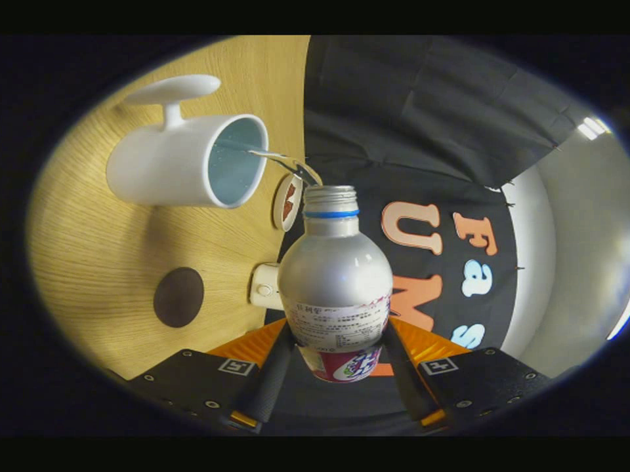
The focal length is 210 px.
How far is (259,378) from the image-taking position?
0.070m

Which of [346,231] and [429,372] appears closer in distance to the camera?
[429,372]

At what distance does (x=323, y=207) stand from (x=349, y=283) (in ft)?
0.135

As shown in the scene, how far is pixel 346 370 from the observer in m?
0.109

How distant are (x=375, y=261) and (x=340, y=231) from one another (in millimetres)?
25

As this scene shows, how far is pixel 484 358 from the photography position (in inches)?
2.24

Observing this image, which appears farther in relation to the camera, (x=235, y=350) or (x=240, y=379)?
(x=235, y=350)

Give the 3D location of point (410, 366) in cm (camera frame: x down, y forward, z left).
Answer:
(6.8, 7.3, -4.2)

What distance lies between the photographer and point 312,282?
9.5 centimetres

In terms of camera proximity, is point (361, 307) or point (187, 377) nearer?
point (187, 377)

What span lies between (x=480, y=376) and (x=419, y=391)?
0.027 m

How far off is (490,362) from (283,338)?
115 mm

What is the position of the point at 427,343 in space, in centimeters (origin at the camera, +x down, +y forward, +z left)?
(6.5, 8.8, -5.8)

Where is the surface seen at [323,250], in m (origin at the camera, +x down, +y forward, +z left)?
(0.007, 0.099, -0.004)

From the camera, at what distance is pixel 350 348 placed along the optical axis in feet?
0.333

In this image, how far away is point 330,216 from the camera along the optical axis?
98mm

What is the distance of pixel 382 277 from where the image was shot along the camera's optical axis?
0.330 ft

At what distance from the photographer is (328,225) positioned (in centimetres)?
10.0

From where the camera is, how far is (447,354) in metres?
0.075

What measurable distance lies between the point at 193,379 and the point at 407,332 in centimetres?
11.5

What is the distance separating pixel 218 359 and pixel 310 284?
6.2 centimetres
